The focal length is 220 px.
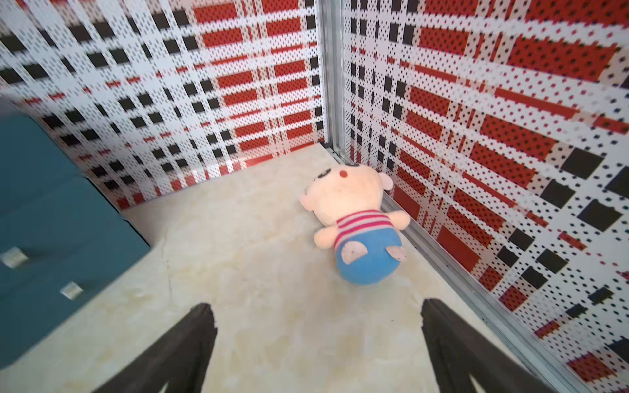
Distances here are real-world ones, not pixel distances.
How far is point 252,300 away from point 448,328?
0.271 meters

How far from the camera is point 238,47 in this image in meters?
0.416

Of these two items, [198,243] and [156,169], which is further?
[156,169]

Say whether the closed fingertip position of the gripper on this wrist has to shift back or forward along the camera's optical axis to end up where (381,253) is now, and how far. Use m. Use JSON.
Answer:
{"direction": "forward", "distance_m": 0.164}

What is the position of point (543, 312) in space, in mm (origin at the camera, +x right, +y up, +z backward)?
(269, -131, -260)

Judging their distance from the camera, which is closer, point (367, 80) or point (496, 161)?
point (496, 161)

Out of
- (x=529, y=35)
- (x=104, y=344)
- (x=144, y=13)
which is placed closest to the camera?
(x=529, y=35)

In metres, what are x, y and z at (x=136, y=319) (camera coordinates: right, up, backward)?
(-0.240, -0.157, -0.294)

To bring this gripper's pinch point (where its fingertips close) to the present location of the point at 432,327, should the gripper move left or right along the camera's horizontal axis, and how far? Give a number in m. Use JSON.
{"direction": "right", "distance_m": 0.047}

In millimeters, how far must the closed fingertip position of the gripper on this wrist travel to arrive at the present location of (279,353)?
202

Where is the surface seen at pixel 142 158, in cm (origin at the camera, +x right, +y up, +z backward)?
(-36.2, 6.9, -46.0)

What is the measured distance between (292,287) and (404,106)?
0.309m

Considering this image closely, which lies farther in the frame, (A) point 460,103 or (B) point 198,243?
(B) point 198,243

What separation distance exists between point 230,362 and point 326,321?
0.117 metres

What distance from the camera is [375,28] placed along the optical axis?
35.1cm

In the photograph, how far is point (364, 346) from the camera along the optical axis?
0.250 m

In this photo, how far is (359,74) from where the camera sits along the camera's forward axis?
1.415ft

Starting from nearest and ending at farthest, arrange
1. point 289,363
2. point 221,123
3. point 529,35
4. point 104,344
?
point 529,35 → point 289,363 → point 104,344 → point 221,123

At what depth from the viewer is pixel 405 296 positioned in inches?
11.23

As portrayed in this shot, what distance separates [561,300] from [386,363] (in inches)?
7.88

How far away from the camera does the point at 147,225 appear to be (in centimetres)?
42.5

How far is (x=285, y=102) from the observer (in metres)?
0.505

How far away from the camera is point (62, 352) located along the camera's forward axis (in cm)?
27.4

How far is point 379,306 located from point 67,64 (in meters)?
0.569

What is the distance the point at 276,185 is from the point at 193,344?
1.314 feet

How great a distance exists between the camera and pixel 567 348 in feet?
0.811

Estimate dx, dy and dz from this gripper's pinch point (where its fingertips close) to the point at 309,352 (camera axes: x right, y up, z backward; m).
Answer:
(-0.007, -0.118, -0.155)
